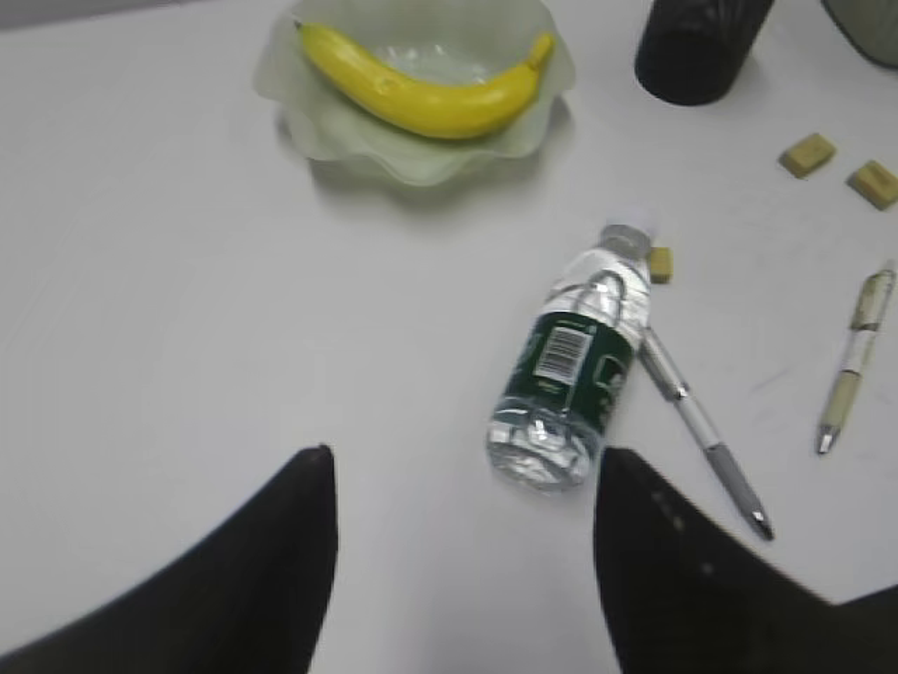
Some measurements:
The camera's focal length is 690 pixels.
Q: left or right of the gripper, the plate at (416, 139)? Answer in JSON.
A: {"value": "left"}
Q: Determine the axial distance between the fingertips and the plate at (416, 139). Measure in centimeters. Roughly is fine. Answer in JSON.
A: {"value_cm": 42}
